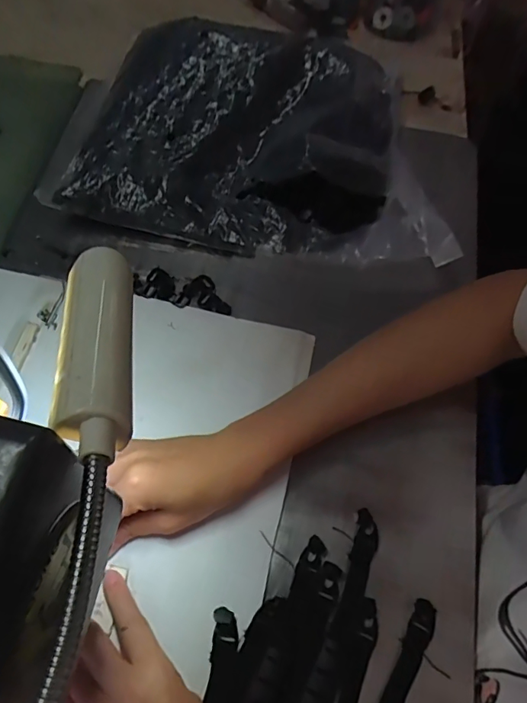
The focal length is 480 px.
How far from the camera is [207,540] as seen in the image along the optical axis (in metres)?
0.318

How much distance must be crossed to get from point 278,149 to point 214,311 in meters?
0.161

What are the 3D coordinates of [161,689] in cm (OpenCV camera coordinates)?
(-5.3, 17.4, 23.6)

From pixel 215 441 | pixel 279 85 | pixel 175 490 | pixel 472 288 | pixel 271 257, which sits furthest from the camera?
pixel 279 85

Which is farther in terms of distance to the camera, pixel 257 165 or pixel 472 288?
pixel 257 165

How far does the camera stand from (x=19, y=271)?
0.402 meters

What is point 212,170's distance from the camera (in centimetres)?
43.8

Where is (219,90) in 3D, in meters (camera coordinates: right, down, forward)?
(-0.042, -0.236, 0.455)

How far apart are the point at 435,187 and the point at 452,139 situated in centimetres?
10.4

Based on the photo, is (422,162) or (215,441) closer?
(215,441)

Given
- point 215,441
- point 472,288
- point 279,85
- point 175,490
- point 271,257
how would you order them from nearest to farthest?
point 175,490 < point 215,441 < point 472,288 < point 271,257 < point 279,85

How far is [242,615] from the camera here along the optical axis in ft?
0.978

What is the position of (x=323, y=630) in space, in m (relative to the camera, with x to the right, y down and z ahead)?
(0.038, 0.178, 0.302)

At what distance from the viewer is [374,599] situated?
31.5cm

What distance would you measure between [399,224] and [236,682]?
371mm

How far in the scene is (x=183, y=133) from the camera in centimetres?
43.6

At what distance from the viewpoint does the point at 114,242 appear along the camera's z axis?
0.437 metres

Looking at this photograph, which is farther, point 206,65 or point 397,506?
point 206,65

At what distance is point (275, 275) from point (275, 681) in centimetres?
31.2

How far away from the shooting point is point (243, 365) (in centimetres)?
39.2

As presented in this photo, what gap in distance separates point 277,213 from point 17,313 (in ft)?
0.757

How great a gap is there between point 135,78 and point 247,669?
1.584 feet

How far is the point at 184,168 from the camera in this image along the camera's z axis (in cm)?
42.5
